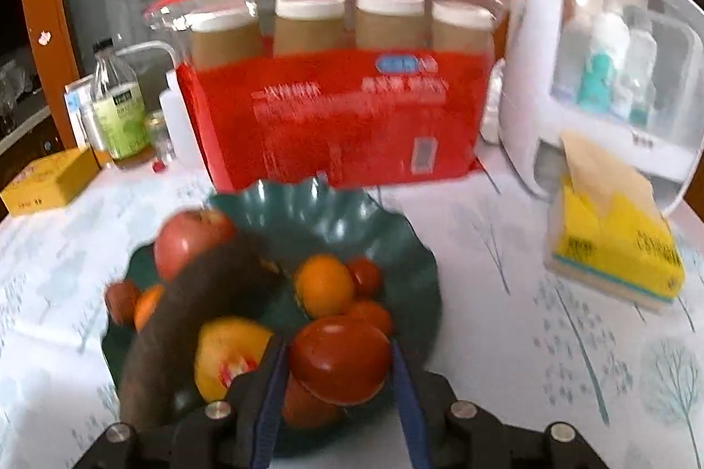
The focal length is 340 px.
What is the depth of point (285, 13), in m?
0.209
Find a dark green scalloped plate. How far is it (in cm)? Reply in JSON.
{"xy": [308, 218], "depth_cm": 29.8}
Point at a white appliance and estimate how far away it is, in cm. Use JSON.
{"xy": [534, 67], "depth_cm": 24.7}
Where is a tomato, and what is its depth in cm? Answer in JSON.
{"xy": [339, 356], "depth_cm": 11.2}
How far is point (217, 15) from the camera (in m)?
0.198
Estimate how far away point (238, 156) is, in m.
0.294
